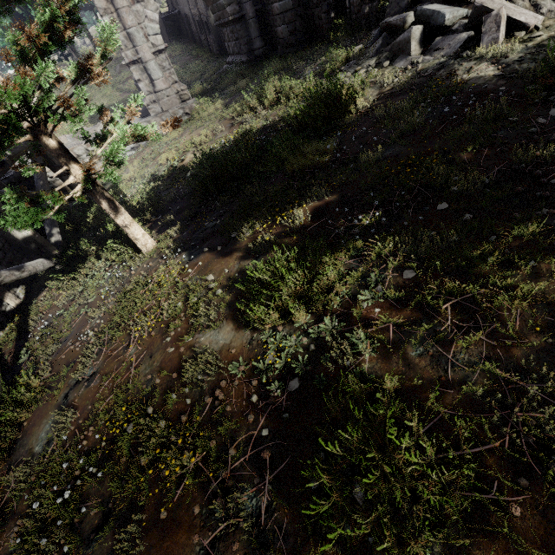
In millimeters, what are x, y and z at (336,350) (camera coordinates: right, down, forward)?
(611, 765, 2898)

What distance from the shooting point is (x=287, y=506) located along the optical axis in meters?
2.18

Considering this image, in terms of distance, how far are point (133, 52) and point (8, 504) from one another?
16.9 meters

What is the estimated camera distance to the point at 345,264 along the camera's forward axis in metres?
3.59

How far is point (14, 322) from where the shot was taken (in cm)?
809

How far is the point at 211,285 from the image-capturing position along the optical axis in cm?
428

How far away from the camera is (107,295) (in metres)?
6.17

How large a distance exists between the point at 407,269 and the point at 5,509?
19.4 feet

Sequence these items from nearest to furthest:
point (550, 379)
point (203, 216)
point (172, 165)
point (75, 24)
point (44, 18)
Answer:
point (550, 379)
point (44, 18)
point (75, 24)
point (203, 216)
point (172, 165)

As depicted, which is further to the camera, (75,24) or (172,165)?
(172,165)

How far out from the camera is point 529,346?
2137 mm

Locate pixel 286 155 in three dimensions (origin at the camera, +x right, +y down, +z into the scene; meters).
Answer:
(0.20, -2.65, 6.04)

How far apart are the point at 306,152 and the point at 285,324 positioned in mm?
3820

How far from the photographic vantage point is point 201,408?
10.5 ft

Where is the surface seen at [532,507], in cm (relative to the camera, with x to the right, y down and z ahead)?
(154, 139, 168)

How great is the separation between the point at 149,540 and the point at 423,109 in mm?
6946

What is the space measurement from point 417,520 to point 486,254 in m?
2.25

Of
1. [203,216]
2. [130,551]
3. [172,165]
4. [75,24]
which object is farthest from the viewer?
[172,165]

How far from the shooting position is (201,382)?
3186 mm

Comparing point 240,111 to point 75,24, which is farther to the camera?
point 240,111

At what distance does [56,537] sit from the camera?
9.36 feet

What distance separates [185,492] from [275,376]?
4.48 feet

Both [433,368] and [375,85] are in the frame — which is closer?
[433,368]
